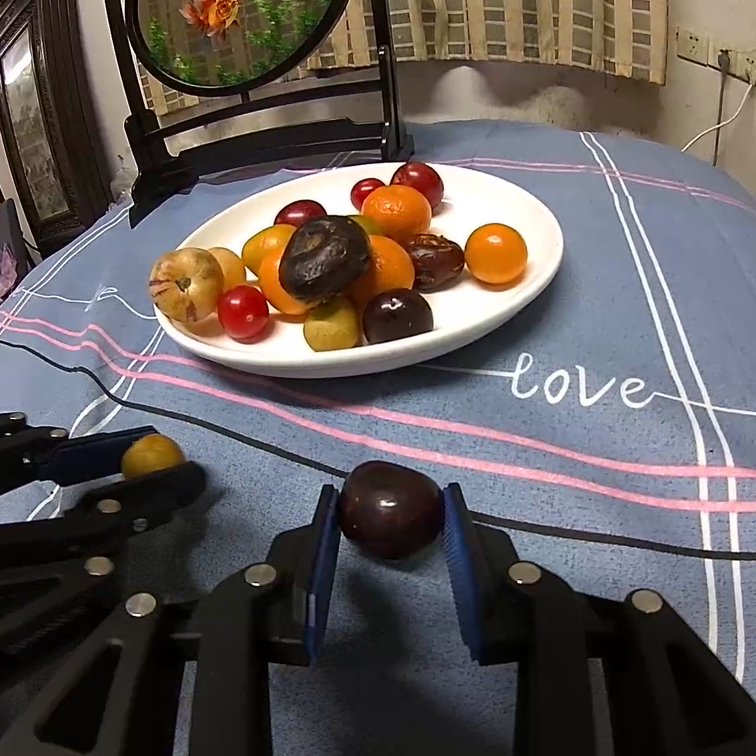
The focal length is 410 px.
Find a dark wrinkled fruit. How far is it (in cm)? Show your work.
Position in the image: (326, 253)
Edge pixels: (283, 288), (359, 227)
Size in pixels = sqrt((359 - 283)^2 + (288 - 227)^2) = 97 px
True size: about 4.2 cm
Distance = focal length * true size / size in pixels = 410 * 4.2 / 97 = 17.8 cm
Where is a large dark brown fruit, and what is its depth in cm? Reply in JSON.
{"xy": [390, 506], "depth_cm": 10.7}
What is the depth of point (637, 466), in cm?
13.8
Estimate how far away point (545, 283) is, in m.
0.17
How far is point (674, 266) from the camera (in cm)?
21.6
